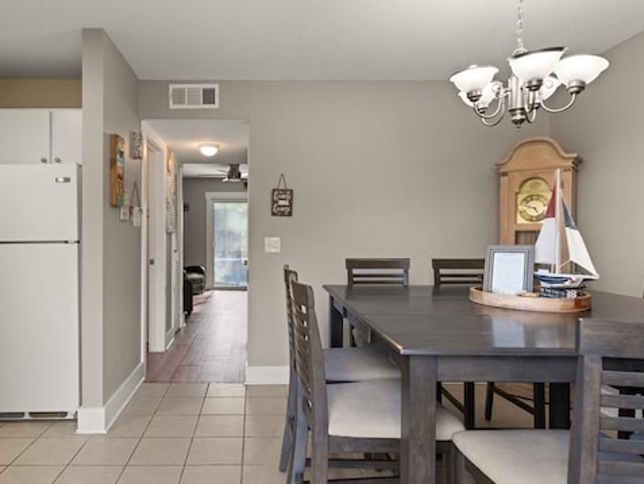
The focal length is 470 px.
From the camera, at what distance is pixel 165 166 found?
4.77 meters

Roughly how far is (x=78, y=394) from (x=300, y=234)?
198 centimetres

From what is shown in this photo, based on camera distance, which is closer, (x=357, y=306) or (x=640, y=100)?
(x=357, y=306)

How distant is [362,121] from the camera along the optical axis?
3.92 meters

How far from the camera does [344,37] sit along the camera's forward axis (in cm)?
304

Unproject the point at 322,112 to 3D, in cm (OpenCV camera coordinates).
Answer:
(-1, -106, 387)

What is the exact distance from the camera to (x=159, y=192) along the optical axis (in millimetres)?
4714

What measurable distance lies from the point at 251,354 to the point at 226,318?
3.09 m

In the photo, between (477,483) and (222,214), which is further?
(222,214)

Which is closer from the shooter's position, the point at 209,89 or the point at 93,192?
the point at 93,192

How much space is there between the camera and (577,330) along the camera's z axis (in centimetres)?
98

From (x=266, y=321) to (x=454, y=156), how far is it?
81.8 inches

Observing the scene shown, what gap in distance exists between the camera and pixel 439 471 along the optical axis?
244cm

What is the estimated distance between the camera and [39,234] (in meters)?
2.80

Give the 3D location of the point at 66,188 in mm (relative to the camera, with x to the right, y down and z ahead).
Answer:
(-1591, -332, 2794)

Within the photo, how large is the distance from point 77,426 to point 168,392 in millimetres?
790

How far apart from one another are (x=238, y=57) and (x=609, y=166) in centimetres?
269

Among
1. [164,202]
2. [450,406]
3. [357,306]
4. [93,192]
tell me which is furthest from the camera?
[164,202]

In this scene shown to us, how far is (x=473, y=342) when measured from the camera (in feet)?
4.58

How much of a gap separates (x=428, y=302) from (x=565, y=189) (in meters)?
1.89

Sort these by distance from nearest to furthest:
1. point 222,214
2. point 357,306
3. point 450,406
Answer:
point 357,306 → point 450,406 → point 222,214

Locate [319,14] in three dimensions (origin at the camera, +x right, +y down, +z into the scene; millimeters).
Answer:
(-21, -1310, 2706)

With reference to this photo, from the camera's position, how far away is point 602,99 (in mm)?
3445
